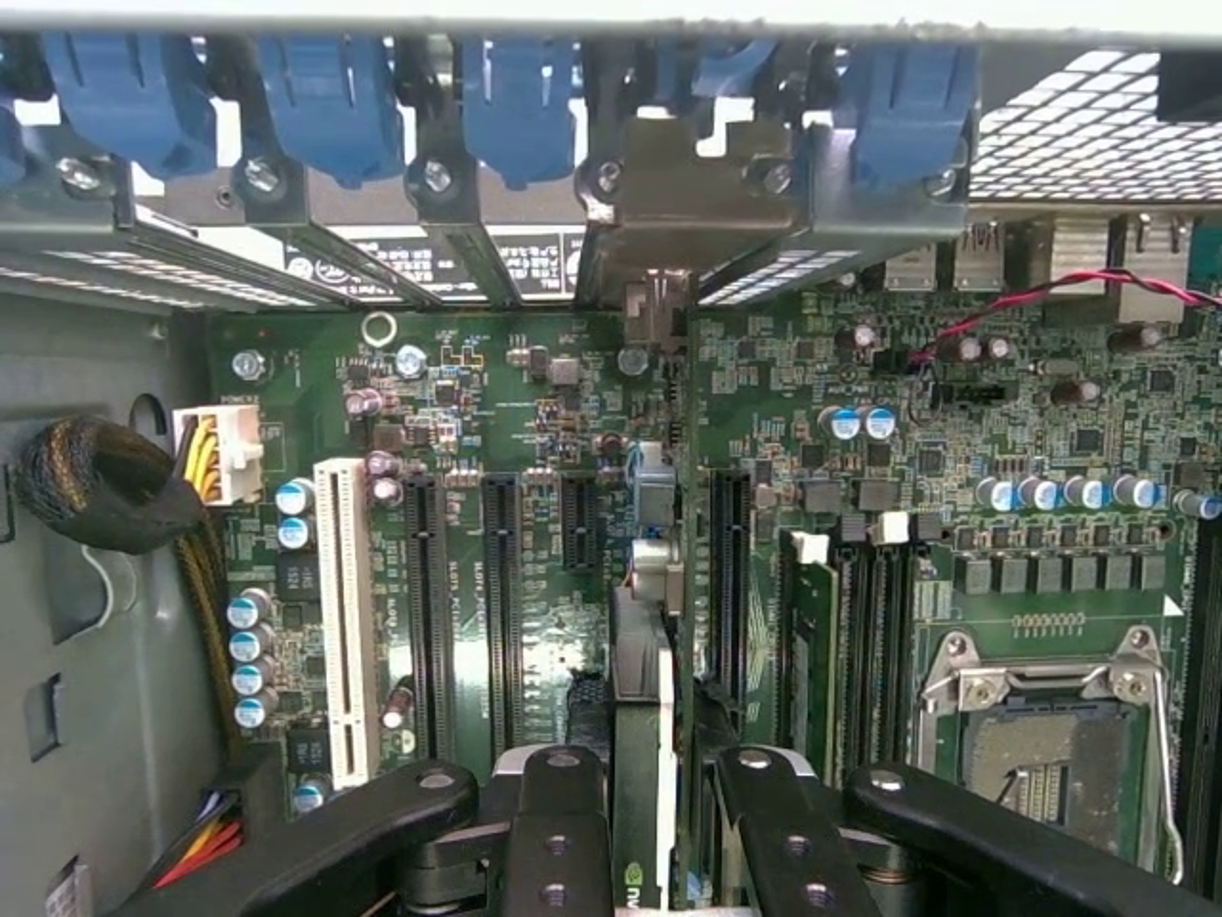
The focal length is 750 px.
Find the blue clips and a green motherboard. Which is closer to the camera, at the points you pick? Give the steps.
Blue clips: pixel (516, 96), depth ≈ 7.6 cm
Green motherboard: pixel (516, 381), depth ≈ 20.1 cm
Depths: 7.6 < 20.1
Closer: blue clips
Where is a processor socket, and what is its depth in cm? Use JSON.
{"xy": [1041, 736], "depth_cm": 21.9}
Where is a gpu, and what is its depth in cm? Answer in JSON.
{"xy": [642, 658], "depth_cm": 13.0}
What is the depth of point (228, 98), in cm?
8.2
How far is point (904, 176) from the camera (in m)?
0.087
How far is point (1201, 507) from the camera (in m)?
0.207
